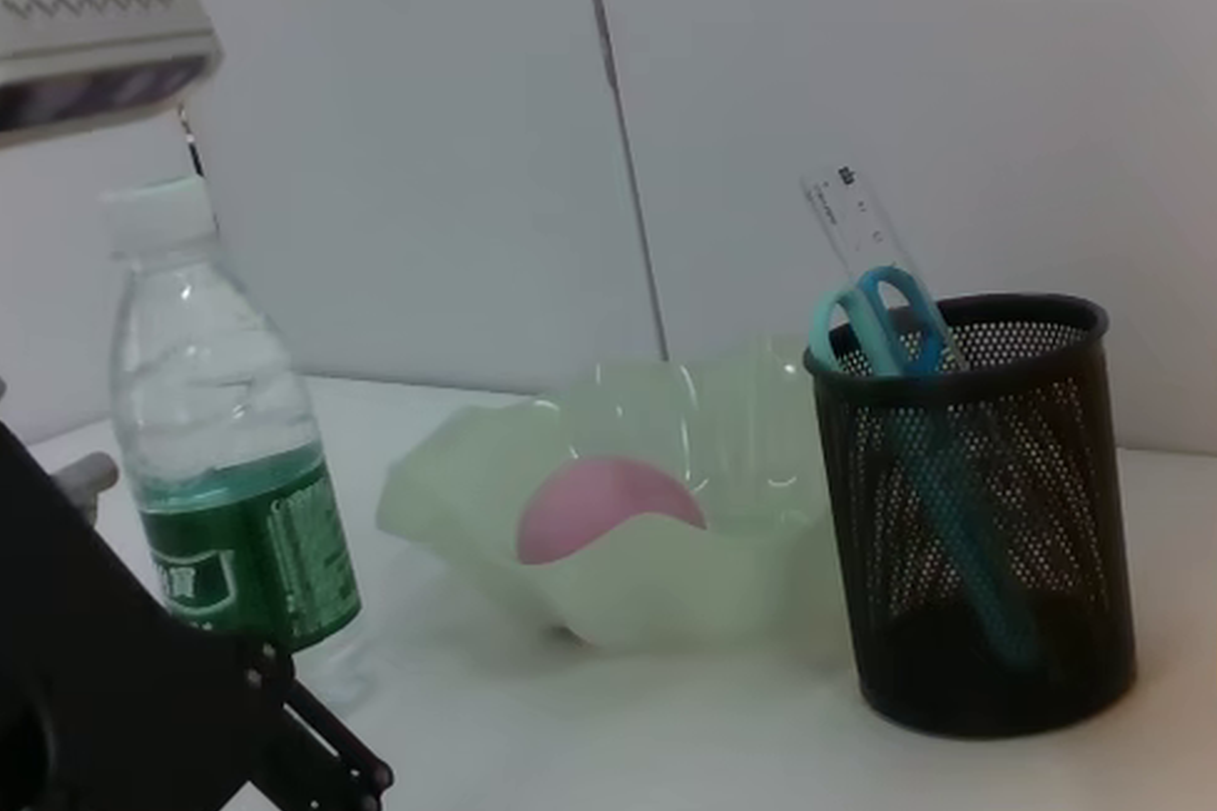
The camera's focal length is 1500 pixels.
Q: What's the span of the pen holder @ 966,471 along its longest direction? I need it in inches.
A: I make the pen holder @ 966,471 about 5.2 in.
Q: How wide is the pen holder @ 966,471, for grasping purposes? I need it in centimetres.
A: Around 7.7 cm across.
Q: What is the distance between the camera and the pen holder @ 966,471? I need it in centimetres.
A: That's 39.4 cm.
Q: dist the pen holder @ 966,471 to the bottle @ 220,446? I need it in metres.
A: The distance is about 0.227 m.
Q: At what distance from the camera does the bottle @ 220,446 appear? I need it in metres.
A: Approximately 0.465 m.
